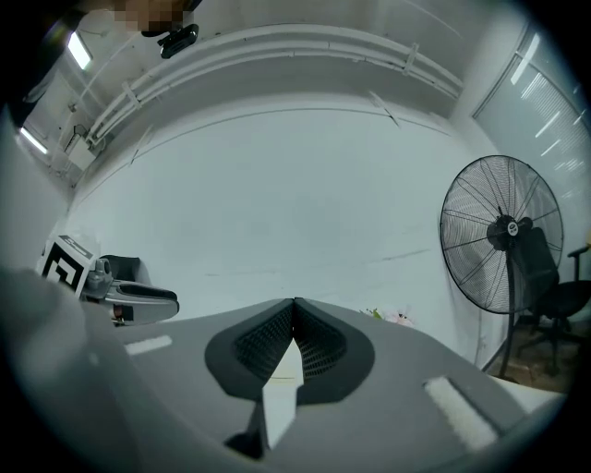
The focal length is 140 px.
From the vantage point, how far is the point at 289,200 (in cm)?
60.2

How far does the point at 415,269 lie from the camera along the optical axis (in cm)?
49.5

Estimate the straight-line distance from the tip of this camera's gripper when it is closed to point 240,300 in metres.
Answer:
0.474

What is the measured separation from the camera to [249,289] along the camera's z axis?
0.495 m

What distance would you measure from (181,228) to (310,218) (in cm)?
62.7

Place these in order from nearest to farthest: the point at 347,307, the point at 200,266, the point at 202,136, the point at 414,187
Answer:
1. the point at 347,307
2. the point at 200,266
3. the point at 414,187
4. the point at 202,136

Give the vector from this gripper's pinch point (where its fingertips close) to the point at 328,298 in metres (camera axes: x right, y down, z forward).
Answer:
(0.123, 0.188, 0.373)

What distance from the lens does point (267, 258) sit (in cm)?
52.9

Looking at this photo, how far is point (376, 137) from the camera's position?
73.7cm

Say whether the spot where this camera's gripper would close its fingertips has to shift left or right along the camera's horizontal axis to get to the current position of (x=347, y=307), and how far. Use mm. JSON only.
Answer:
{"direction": "right", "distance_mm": 196}

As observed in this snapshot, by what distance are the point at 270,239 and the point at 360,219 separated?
390 mm

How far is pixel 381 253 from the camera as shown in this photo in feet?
1.713

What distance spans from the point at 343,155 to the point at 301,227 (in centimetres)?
47.5

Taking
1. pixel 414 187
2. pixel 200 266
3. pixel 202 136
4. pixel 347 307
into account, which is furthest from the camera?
pixel 202 136

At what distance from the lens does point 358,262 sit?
51.5 cm

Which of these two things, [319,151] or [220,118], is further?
[220,118]

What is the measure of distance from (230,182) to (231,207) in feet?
0.484

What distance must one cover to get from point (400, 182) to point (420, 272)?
1.545ft

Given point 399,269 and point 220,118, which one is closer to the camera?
point 399,269

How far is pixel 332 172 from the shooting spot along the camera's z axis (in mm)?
644

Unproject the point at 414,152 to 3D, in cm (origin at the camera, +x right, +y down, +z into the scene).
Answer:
(79.8, -54.7, 70.4)

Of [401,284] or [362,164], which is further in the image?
[362,164]

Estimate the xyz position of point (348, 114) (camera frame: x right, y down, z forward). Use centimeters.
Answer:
(38.5, -88.5, 81.5)

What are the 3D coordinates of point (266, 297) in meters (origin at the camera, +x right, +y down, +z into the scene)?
(-0.112, 0.239, 0.485)

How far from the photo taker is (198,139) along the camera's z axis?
779 mm

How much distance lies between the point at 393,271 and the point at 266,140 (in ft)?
3.074

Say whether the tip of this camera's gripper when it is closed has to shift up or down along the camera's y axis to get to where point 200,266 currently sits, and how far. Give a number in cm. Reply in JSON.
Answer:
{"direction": "down", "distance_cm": 8.9}
